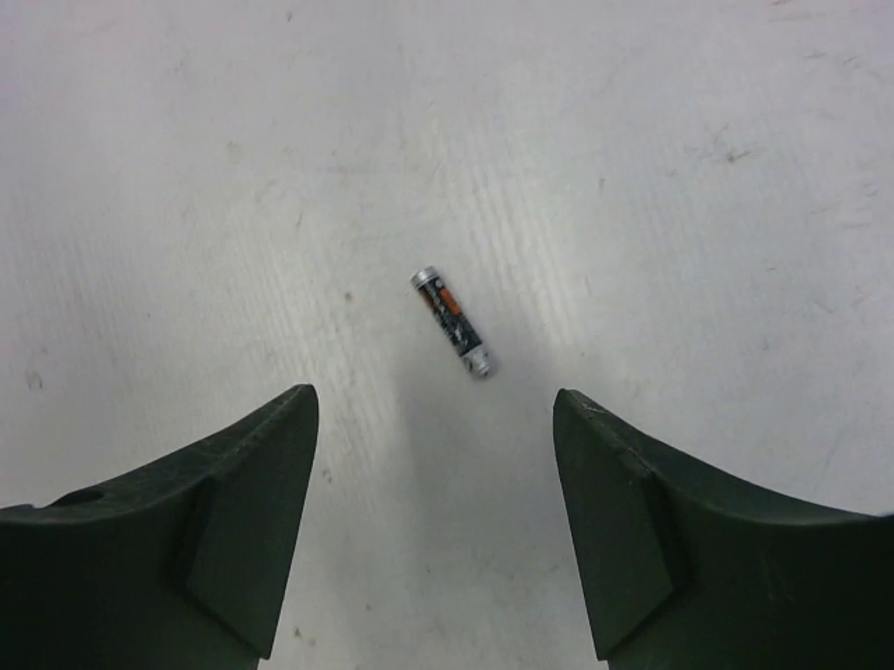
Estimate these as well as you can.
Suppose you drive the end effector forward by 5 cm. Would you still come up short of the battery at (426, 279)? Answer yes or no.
Yes.
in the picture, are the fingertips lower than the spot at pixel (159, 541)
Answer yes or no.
No.
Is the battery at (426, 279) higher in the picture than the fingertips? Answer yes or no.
Yes.
